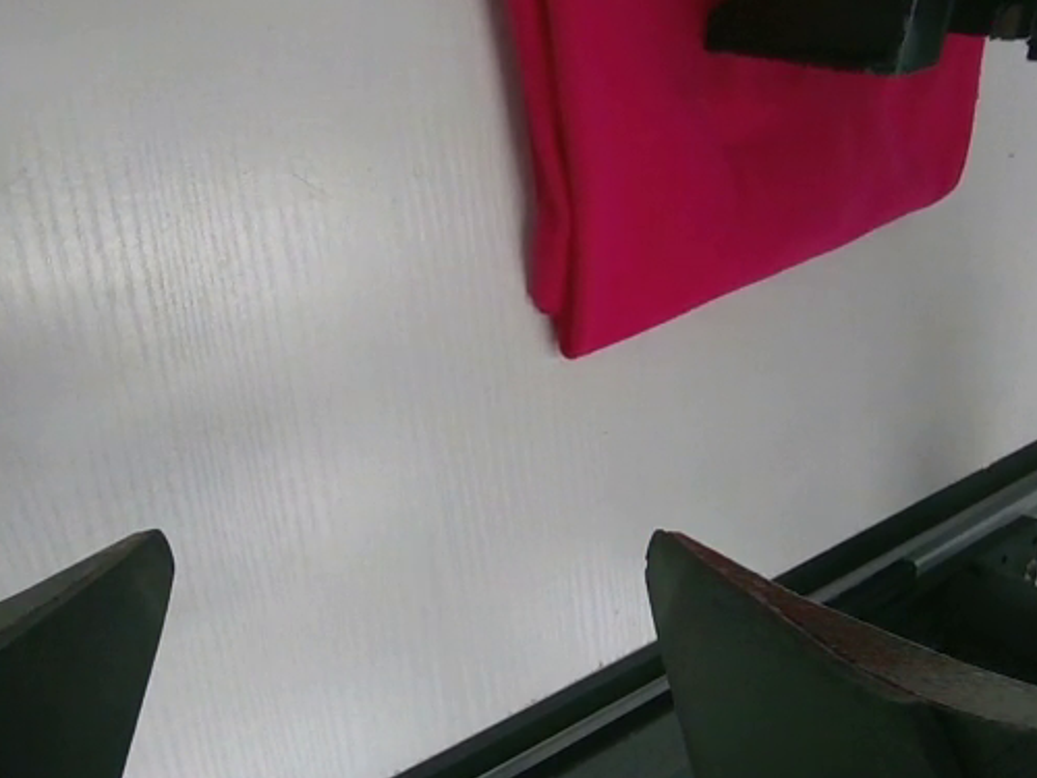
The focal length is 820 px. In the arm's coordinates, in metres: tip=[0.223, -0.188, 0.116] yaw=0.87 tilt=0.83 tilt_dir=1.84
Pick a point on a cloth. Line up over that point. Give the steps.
Cloth: at (695, 171)
Where the gripper would land: (216, 442)
Error right in the picture ≈ 0.173 m
Error up in the picture ≈ 0.083 m
Picture right, in the arm's axes = (cos(yaw), sin(yaw)) = (cos(0.87), sin(0.87)) = (0.645, 0.764)
Picture up, in the arm's axes = (-sin(yaw), cos(yaw)) = (-0.764, 0.645)
Move = error right × picture right + error up × picture up = 0.173 × (0.645, 0.764) + 0.083 × (-0.764, 0.645) = (0.048, 0.186) m
Target = tip + move = (0.223, -0.188) + (0.048, 0.186) = (0.271, -0.002) m
Distance to move = √(0.048² + 0.186²) = 0.192 m
Already lined up (within 0.02 m)? 0.192 ≥ 0.02, so no
